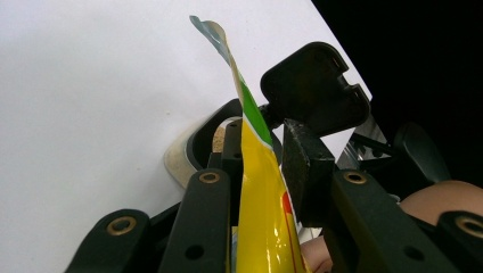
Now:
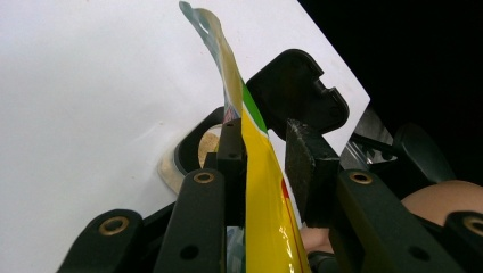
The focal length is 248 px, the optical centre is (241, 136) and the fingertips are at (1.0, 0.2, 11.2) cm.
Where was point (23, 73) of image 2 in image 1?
[23, 54]
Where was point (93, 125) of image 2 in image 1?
[98, 113]
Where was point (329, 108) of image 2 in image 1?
[349, 105]
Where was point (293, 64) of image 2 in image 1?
[316, 58]
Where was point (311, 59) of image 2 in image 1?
[337, 54]
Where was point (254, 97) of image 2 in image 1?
[268, 92]
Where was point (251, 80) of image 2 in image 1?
[268, 72]
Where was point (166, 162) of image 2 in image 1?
[174, 153]
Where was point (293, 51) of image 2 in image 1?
[318, 44]
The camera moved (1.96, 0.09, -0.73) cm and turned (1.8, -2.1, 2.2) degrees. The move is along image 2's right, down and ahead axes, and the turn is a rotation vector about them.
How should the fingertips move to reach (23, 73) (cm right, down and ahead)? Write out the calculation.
In image 1: (23, 54)
Lens distortion: small
Corrected for the turn = (23, 54) rotated by (-1.8, 2.1, -2.2) degrees = (38, 73)
Parallax in x = 38 − 23 = 15 px
Pixels from centre = 38 − 241 = -203 px
Depth = (focal length × move right − pixels from centre × move ahead) ÷ parallax = (248 × 1.96 − (-203) × (-0.73)) ÷ 15 = (486.08 − 148.19) ÷ 15 = 337.89 ÷ 15 = 22.5 cm
Right of the camera ≈ -20.0 cm
Down from the camera ≈ -5.8 cm
Offset = (right, down, depth) − fingertips = (-20.0, -5.8, 22.5) − (1.0, 0.2, 11.2) = (-21.0, -6.0, 11.3) cm
Would the fingertips close on that exact spot? no
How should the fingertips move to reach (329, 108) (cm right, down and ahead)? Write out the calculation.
In image 1: (349, 105)
Lens distortion: small
Corrected for the turn = (349, 105) rotated by (-1.8, 2.1, -2.2) degrees = (358, 108)
Parallax in x = 358 − 329 = 29 px
Pixels from centre = 358 − 241 = 117 px
Depth = (focal length × move right − pixels from centre × move ahead) ÷ parallax = (248 × 1.96 − 117 × (-0.73)) ÷ 29 = (486.08 − (-85.41)) ÷ 29 = 571.49 ÷ 29 = 19.7 cm
Right of the camera = (x − centre x) × depth ÷ focal length = (329 − 241) × 19.7 ÷ 248 = 7.0 cm
Down from the camera = (y − centre y) × depth ÷ focal length = (108 − 136) × 19.7 ÷ 248 = -2.2 cm
Offset = (right, down, depth) − fingertips = (7.0, -2.2, 19.7) − (1.0, 0.2, 11.2) = (6.0, -2.4, 8.5) cm
Would the fingertips close on that exact spot? no
